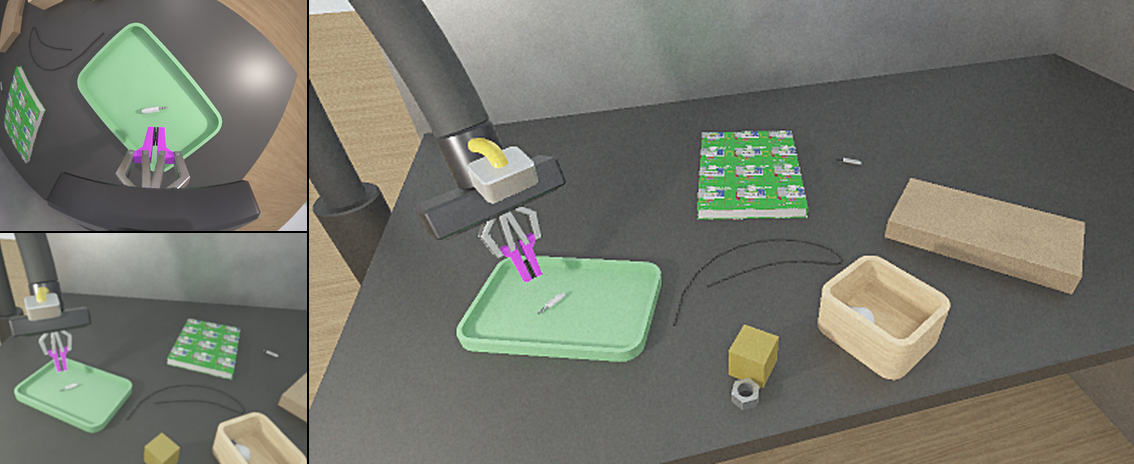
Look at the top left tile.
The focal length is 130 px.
Moving straight along its axis, the tool tip reaches the level of the book at (23,114) after 0.9 inches.
The sideways correction needed to align the end effector with the book at (23,114) is 13.0 inches left.
